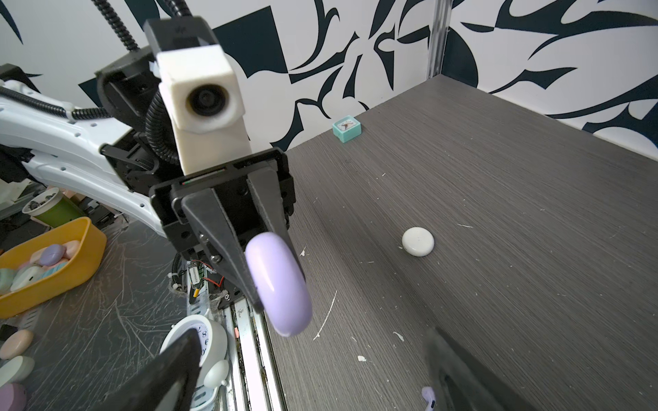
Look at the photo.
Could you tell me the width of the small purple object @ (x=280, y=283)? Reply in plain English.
Around 2.2cm across.

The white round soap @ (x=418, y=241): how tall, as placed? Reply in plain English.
It's 1.9cm tall.

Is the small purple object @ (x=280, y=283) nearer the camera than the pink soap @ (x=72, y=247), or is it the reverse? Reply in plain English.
That's the small purple object.

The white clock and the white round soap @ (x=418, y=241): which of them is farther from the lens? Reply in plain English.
The white round soap is deeper.

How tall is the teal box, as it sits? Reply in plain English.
Its top is 2.7cm up.

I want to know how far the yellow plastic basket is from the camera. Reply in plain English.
The depth is 51.2cm.

